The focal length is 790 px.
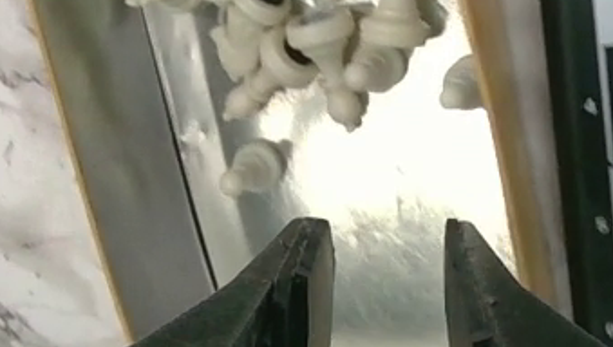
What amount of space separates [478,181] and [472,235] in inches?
4.07

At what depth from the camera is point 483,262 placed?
11.4cm

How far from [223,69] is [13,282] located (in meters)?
0.13

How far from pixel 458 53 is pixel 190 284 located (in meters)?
0.12

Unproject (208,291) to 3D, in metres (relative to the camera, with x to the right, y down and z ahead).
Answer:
(-0.032, 0.040, 0.275)

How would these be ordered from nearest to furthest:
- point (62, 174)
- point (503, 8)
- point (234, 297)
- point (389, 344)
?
point (234, 297) → point (503, 8) → point (389, 344) → point (62, 174)

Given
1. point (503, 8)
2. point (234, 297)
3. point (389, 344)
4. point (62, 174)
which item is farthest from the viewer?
point (62, 174)

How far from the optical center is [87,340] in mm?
316

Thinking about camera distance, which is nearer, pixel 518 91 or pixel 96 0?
pixel 518 91

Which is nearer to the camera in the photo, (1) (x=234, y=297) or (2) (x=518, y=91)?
(1) (x=234, y=297)

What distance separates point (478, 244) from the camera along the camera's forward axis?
12.4 cm

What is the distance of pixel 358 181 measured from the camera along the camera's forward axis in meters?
0.25

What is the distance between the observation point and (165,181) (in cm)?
26.1

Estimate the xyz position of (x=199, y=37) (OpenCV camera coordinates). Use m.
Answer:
(-0.033, -0.043, 0.253)

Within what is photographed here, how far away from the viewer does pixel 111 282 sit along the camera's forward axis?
0.768ft

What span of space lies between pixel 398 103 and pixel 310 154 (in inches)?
1.35

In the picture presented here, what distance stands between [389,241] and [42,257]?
14.0 cm

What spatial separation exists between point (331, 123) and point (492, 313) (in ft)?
0.51

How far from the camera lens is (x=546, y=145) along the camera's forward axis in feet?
0.71

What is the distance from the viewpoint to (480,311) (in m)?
0.10

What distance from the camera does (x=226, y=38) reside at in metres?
0.24

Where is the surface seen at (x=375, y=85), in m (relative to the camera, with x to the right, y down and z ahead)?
(0.020, -0.025, 0.226)
